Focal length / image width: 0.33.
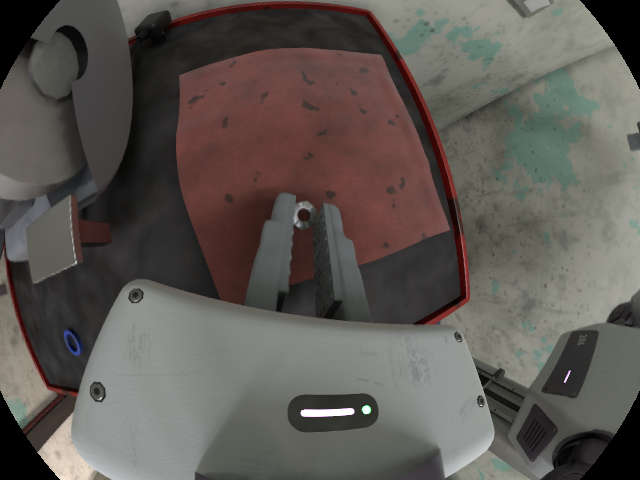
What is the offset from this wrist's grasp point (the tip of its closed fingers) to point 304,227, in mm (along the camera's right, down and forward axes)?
(0, 18, -10)

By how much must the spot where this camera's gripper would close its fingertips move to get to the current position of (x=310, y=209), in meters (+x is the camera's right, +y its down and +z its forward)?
(0.004, 0.007, -0.009)

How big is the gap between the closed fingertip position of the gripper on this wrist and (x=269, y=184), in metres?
0.042

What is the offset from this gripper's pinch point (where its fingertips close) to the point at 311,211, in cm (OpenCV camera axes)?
(0.5, 0.8, -0.8)

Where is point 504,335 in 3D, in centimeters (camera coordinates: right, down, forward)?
(88.1, 45.6, 67.3)

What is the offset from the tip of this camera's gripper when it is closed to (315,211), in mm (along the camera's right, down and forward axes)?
(7, 8, -8)

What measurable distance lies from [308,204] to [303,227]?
0.050 feet

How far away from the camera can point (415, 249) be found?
8.04 inches

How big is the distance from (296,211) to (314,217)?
1.2cm

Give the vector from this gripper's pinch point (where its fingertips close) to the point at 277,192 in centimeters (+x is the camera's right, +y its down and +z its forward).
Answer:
(-2.4, -1.2, 2.4)

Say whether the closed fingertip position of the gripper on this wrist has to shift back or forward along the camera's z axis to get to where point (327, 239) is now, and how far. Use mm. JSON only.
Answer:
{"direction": "back", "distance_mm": 45}

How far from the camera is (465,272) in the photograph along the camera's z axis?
0.701 feet

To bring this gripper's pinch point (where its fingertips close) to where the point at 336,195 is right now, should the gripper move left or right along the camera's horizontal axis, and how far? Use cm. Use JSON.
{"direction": "right", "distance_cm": 2.4}

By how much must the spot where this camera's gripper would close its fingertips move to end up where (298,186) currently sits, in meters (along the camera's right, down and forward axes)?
(-0.008, -0.018, 0.028)

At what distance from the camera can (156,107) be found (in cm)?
13.9

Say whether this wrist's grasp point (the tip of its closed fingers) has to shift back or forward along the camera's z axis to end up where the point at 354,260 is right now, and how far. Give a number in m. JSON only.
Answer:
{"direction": "back", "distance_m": 0.051}

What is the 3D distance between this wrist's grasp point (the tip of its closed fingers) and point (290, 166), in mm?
46

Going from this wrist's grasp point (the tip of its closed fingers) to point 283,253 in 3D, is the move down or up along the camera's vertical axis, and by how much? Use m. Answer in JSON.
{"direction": "down", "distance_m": 0.032}

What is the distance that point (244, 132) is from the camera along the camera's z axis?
0.160 m

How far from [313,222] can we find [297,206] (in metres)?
0.014
